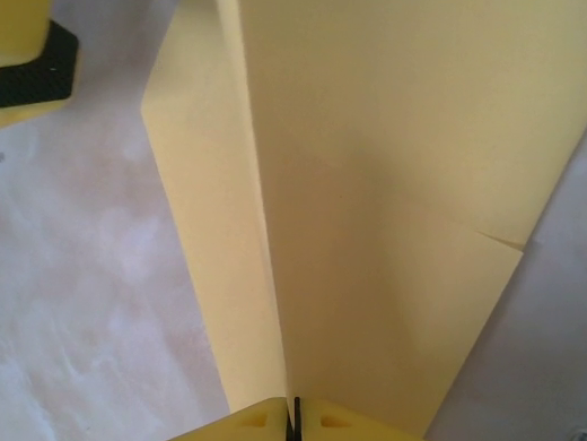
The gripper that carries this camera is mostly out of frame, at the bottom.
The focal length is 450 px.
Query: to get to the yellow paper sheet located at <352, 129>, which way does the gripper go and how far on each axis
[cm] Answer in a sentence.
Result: Along the gripper's own axes, the yellow paper sheet located at <352, 129> is offset from the fingertips by 1.2cm right, 5.5cm up and 2.6cm forward.
